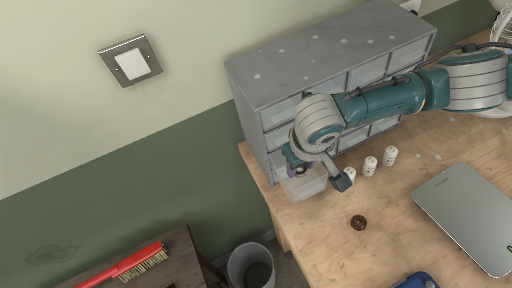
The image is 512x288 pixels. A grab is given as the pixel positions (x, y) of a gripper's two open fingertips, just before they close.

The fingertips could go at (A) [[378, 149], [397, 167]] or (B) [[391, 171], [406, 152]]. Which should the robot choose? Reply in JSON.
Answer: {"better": "A", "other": "slips"}

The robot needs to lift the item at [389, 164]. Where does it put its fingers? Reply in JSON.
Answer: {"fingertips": [[379, 152], [399, 160]]}

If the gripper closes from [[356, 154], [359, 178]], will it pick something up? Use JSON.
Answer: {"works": false, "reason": "slips"}

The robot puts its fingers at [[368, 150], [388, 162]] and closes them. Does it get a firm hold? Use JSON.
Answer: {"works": false, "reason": "misses"}

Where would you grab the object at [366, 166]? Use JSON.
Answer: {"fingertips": [[359, 163], [379, 169]]}

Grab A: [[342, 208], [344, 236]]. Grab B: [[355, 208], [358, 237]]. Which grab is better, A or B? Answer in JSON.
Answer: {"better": "B", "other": "misses"}

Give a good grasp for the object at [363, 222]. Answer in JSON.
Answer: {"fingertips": [[346, 217], [371, 228]]}

